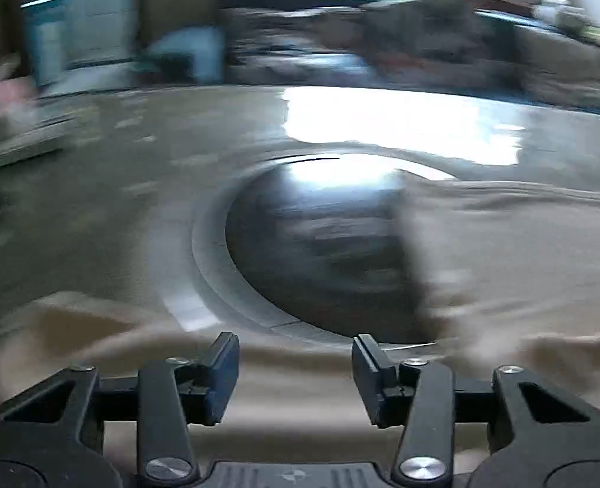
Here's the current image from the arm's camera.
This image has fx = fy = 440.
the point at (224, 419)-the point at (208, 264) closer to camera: point at (224, 419)
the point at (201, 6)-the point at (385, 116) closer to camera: point at (385, 116)
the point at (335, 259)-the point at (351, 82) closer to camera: point at (335, 259)
